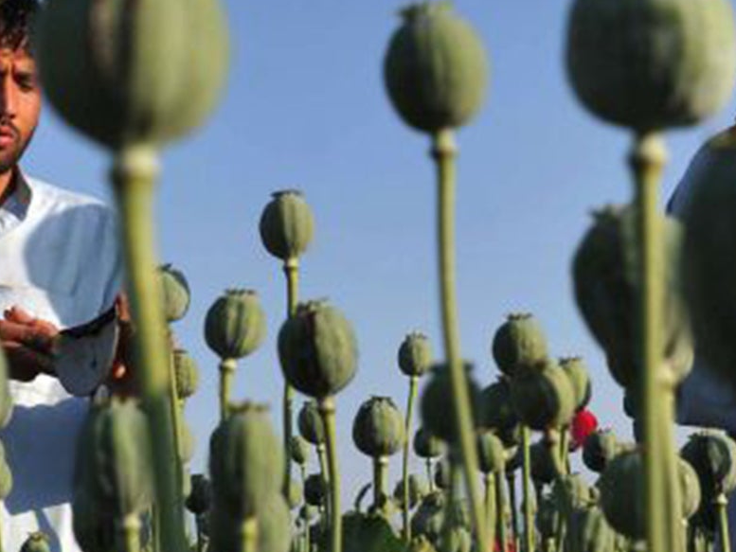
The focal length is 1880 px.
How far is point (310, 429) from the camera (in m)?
5.227
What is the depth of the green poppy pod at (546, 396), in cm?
278.5
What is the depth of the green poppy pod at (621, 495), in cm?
222.5
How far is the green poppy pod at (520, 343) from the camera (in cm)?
330.9
